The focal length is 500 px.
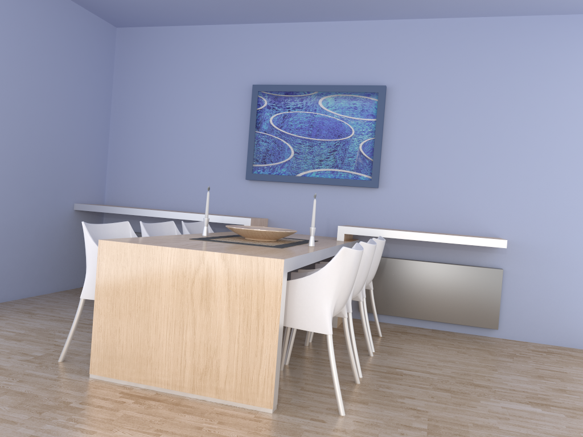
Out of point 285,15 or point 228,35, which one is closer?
point 285,15

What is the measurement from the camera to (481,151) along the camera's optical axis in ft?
14.1

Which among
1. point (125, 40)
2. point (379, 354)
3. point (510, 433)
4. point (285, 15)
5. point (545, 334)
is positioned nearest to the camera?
point (510, 433)

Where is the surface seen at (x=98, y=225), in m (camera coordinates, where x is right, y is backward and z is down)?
(-1.16, -3.05, 0.04)

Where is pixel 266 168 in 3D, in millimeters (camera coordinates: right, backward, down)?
(-233, -4744, -473)

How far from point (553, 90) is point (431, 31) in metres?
1.12

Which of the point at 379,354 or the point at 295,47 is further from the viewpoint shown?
the point at 295,47

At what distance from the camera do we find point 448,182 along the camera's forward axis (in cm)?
436

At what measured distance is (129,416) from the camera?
2.19 metres

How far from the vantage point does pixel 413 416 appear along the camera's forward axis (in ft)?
7.97

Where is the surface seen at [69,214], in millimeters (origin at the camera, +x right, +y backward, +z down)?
(-2122, -4819, -35)

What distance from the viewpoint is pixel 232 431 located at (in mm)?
2128

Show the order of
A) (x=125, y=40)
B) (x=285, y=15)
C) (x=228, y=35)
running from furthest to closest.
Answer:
1. (x=125, y=40)
2. (x=228, y=35)
3. (x=285, y=15)

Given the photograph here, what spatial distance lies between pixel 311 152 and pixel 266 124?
523 mm

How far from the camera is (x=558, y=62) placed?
412 centimetres

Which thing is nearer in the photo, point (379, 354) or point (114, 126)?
point (379, 354)

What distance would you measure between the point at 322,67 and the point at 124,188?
7.74 feet

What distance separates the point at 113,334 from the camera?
2.57 metres

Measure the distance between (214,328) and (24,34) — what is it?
3.23 m

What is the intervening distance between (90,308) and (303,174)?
217cm

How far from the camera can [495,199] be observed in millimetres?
4253

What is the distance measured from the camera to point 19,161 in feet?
13.8

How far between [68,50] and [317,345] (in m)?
3.48
